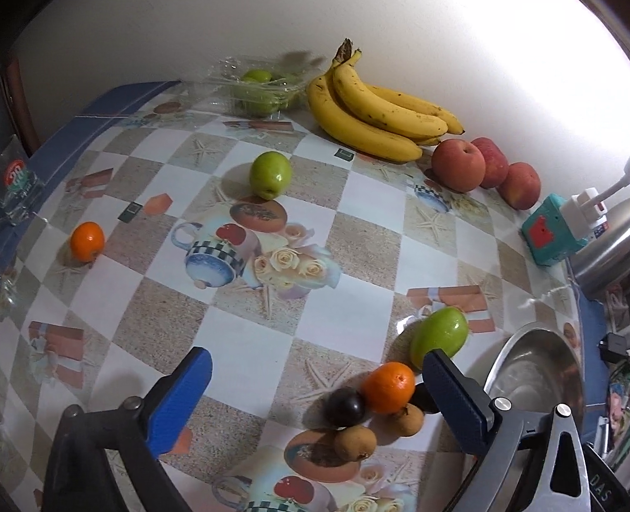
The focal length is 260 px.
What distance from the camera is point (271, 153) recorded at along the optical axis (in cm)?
21.9

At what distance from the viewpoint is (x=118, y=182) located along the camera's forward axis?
22.1cm

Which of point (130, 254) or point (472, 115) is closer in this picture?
point (130, 254)

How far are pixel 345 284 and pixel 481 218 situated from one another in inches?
8.75

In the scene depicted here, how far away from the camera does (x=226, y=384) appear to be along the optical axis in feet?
0.483

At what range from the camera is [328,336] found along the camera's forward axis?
0.580 feet

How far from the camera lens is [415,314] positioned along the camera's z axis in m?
0.197

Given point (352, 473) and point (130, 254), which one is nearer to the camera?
point (352, 473)

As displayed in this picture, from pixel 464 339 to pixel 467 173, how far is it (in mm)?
209

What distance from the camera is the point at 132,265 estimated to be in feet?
0.586

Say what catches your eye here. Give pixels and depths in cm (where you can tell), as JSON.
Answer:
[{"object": "dark plum", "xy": [344, 406], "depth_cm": 13.3}, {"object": "lone orange", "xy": [87, 241]}, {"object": "green apple", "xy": [270, 174], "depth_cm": 20.9}, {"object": "bowl", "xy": [529, 372]}, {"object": "green mango", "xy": [439, 335], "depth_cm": 15.6}, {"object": "teal box", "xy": [552, 238]}]

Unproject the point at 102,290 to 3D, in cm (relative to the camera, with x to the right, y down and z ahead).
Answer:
(-18.3, 2.5, 16.1)

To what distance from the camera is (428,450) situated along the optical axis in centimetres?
13.7

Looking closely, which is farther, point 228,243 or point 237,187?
point 237,187

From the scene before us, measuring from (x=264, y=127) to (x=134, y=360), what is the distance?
0.980 feet

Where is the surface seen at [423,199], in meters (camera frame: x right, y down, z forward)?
(0.123, -0.066, 0.268)

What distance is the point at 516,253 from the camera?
263mm

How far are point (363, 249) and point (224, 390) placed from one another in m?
0.160
